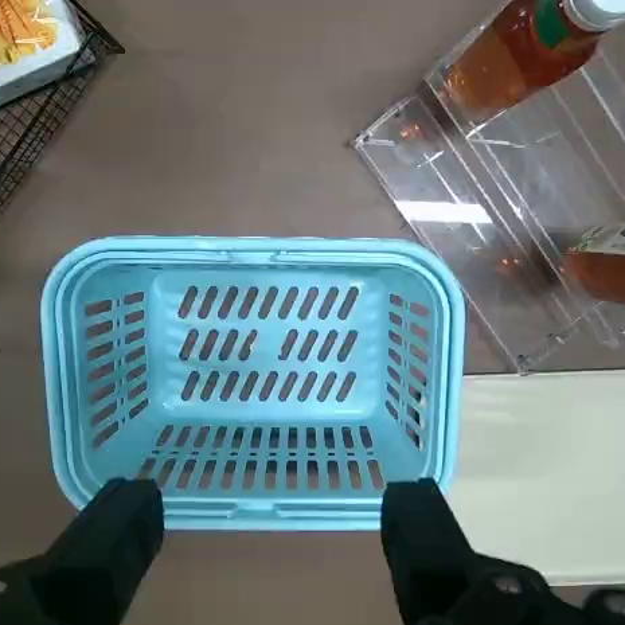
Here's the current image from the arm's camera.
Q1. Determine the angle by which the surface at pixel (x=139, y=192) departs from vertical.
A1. about 90°

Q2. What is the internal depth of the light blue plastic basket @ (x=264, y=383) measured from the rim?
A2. about 7.1 inches

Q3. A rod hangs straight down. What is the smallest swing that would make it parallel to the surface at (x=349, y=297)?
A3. about 88°

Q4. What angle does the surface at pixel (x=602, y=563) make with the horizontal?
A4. about 1°

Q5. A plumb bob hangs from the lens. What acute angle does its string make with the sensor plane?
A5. about 82°

